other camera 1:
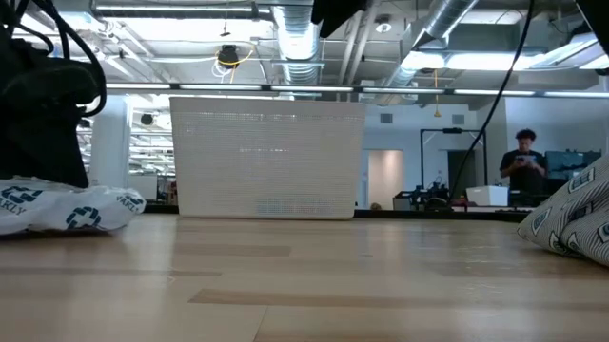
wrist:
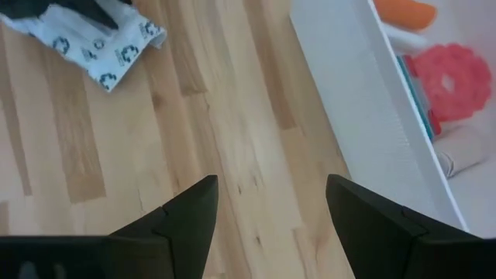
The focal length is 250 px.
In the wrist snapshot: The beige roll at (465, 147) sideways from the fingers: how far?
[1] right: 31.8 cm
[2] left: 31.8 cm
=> [1]
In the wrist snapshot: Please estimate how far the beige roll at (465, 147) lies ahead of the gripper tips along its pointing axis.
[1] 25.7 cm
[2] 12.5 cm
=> [1]
